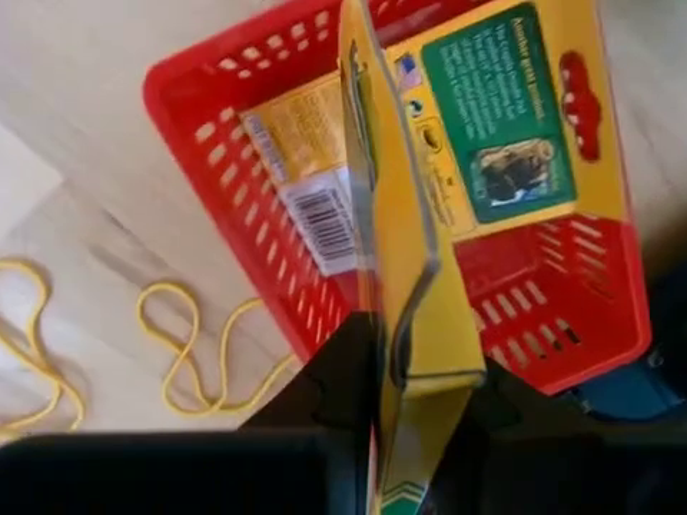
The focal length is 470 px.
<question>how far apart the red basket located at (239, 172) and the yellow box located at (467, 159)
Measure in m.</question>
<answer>0.071 m</answer>
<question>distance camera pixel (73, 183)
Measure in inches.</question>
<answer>7.0 in</answer>
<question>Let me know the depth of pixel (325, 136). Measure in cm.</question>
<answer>15.6 cm</answer>
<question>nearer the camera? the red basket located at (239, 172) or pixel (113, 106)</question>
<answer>the red basket located at (239, 172)</answer>
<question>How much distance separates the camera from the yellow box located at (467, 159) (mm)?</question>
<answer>146 mm</answer>
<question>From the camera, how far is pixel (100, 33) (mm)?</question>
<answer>157 mm</answer>
